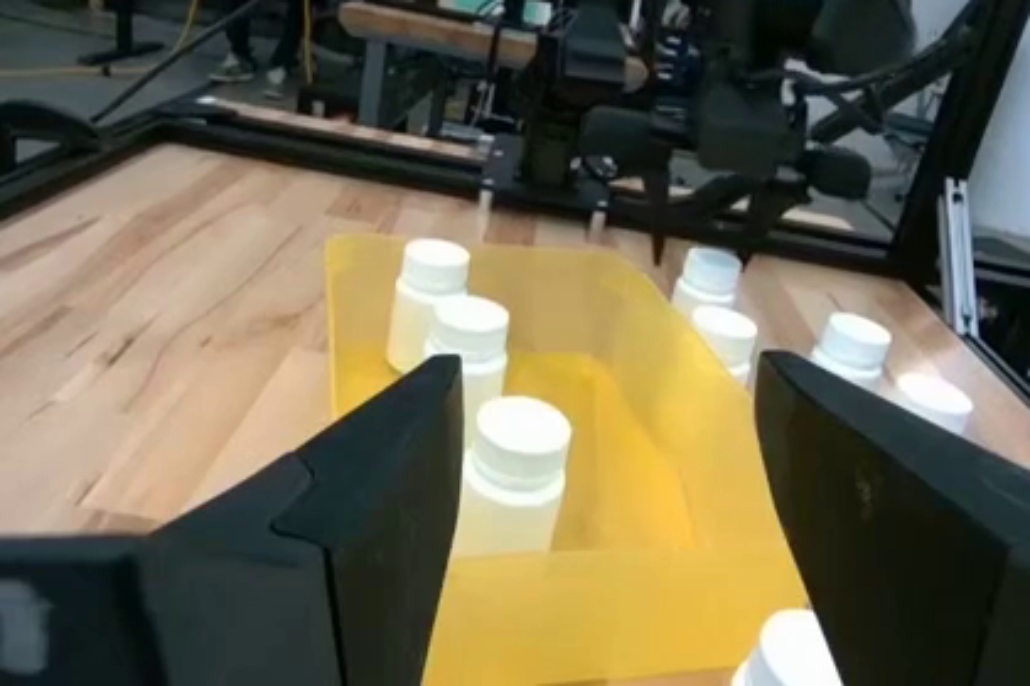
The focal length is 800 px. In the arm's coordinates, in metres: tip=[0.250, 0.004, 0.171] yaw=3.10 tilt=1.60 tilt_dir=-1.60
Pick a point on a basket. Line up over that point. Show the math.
Basket: at (566, 333)
Where the gripper would land: below the picture
Gap right in the picture: about 0.028 m
Gap up in the picture: about 0.359 m
Picture right, in the arm's axes = (cos(yaw), sin(yaw)) = (cos(3.10), sin(3.10)) = (-0.999, 0.042)
Picture up, in the arm's axes = (-sin(yaw), cos(yaw)) = (-0.042, -0.999)
Move = gap right * picture right + gap up * picture up = 0.028 * (-0.999, 0.042) + 0.359 * (-0.042, -0.999) = (-0.043, -0.357) m
New position = tip + move = (0.250, 0.004) + (-0.043, -0.357) = (0.207, -0.353) m
Distance to move = sqrt((-0.043)^2 + (-0.357)^2) = 0.360 m
Lined up already (within 0.02 m)? 0.360 >= 0.02, so no
